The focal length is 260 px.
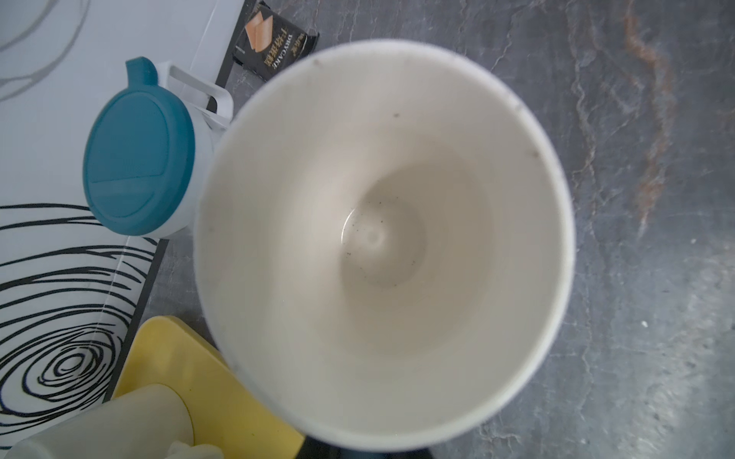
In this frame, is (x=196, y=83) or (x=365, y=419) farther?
(x=196, y=83)

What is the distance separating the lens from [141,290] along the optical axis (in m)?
0.282

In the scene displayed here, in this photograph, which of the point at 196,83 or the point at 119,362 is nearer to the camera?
the point at 196,83

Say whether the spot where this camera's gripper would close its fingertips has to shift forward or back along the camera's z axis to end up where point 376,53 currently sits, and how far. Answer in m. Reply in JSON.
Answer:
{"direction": "back", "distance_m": 0.039}

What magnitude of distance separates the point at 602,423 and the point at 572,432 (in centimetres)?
1.6

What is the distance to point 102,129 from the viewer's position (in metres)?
0.157

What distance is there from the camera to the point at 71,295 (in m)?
0.235

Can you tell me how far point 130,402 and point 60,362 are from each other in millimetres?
119

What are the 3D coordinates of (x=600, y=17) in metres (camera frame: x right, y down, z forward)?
(0.141, -0.121, 0.154)

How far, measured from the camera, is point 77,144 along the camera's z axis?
205 mm

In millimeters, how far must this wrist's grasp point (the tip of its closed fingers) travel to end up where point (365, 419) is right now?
36

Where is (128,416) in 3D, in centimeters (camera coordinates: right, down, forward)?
(-17.5, 12.6, 19.0)

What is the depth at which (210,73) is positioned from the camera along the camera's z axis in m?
0.263

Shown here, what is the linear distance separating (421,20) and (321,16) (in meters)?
0.085

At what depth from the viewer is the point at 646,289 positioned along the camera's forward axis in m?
0.138

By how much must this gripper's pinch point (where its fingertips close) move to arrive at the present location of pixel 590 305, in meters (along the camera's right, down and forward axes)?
(0.128, -0.013, 0.051)

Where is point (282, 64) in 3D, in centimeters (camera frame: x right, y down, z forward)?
(-6.6, -12.7, 20.5)

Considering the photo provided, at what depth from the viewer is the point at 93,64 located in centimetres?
19.6

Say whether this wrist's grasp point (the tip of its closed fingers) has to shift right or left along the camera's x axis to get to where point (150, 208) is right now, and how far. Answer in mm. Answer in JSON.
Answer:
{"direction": "left", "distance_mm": 120}

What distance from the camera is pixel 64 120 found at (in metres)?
0.194

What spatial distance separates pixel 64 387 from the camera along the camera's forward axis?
10.01 inches

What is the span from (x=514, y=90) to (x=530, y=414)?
0.610ft

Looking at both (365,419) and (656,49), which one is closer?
(365,419)

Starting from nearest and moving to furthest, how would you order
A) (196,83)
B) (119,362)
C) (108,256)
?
1. (196,83)
2. (108,256)
3. (119,362)

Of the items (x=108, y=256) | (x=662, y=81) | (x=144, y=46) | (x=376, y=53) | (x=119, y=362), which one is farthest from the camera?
(x=119, y=362)

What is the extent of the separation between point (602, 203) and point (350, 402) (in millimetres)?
171

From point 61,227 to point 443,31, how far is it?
0.337 meters
